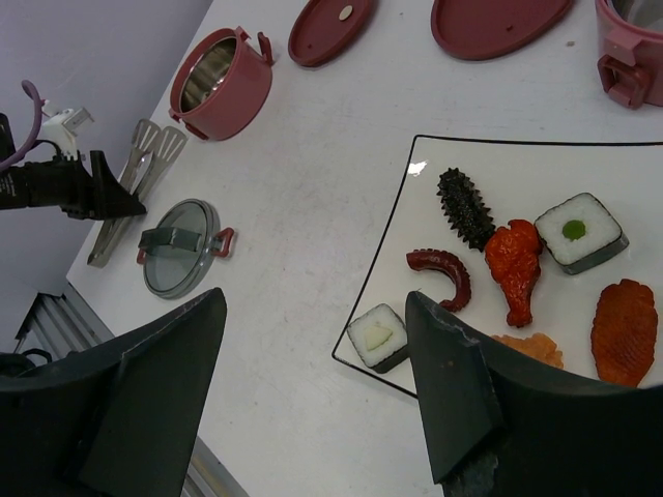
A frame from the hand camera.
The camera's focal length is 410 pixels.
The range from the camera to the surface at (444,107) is 40 cm.
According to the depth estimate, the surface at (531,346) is 25 cm from the camera.
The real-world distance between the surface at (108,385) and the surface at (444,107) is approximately 39 cm.
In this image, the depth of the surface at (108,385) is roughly 7 cm.
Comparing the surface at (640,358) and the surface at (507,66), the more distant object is the surface at (507,66).
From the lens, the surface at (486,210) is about 32 cm away.
